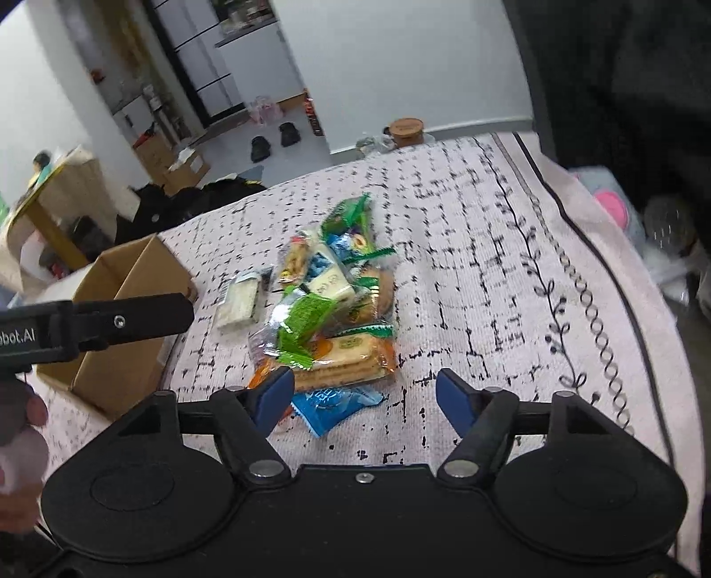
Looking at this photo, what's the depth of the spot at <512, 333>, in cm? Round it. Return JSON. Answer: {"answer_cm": 23}
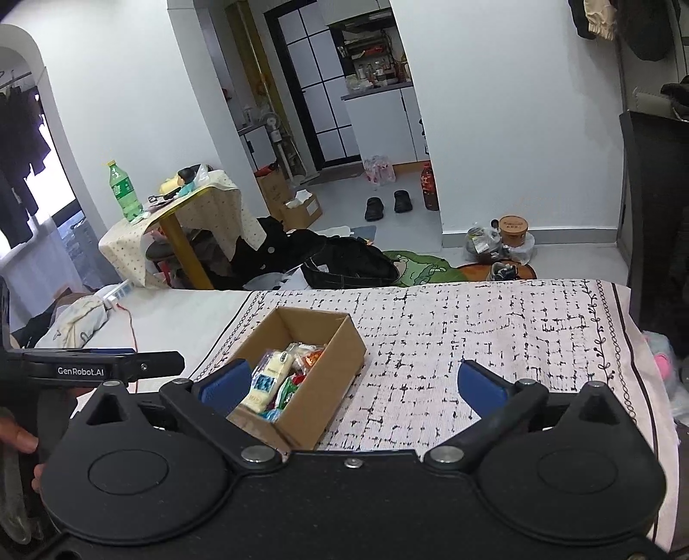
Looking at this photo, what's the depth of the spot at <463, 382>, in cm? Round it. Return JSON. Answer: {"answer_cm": 12}
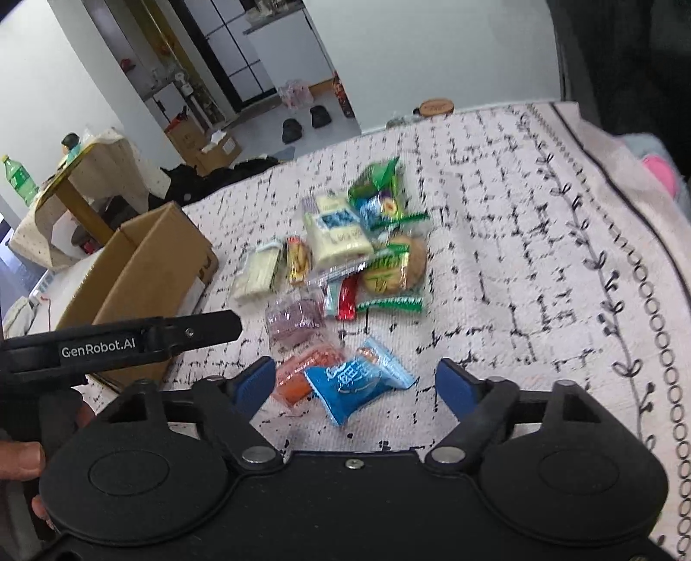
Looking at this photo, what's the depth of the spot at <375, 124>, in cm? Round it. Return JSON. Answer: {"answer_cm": 128}
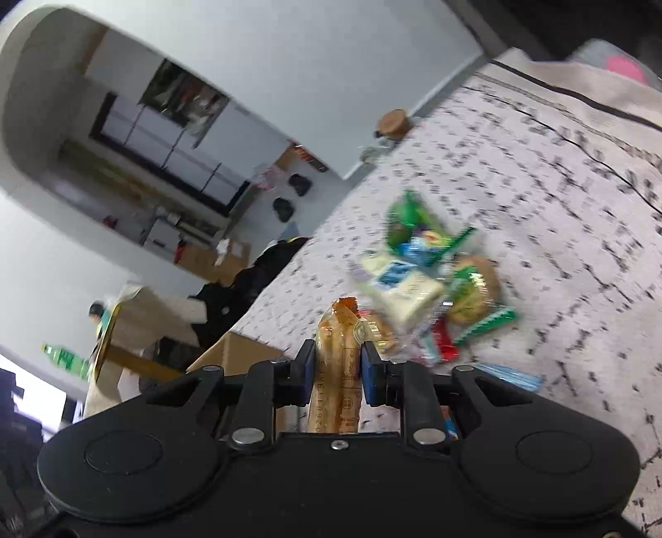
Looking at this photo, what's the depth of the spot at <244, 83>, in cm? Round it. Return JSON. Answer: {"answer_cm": 102}
